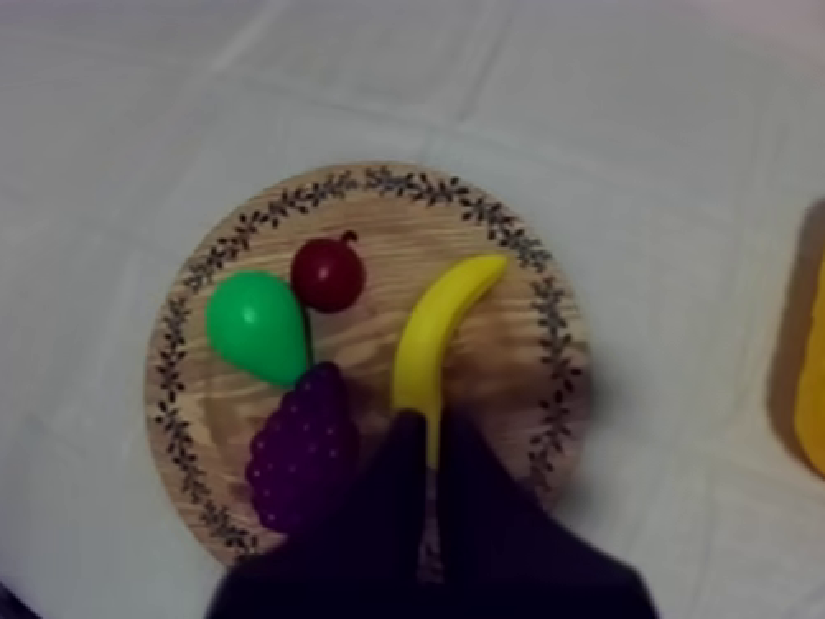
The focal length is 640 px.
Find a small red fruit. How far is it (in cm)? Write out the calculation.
Pixel: (328, 269)
Opposite edges: (320, 239), (334, 312)
Span in the image = sqrt((334 - 320)**2 + (312 - 239)**2) = 74 px
Real span ~ 4.8 cm
Distance from the camera = focal length * real span / span in the image = 640 * 4.8 / 74 = 41.5 cm
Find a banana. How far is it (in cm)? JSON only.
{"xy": [463, 283], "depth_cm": 39.5}
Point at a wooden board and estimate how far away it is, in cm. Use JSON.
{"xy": [424, 219], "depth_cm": 43.8}
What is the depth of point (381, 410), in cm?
41.0
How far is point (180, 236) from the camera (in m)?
0.455
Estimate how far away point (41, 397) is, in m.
0.426
